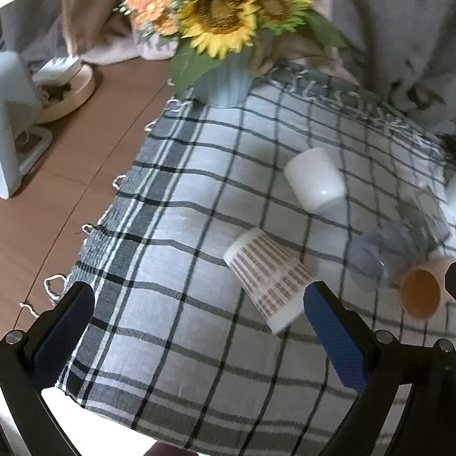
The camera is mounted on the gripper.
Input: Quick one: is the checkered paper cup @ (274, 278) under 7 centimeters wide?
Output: yes
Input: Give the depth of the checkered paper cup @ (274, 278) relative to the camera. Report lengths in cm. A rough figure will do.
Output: I'd say 21 centimeters.
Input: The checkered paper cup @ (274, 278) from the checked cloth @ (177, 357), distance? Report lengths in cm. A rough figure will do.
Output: The distance is about 13 centimeters.
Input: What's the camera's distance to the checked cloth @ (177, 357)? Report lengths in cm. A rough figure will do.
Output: 23 centimeters.
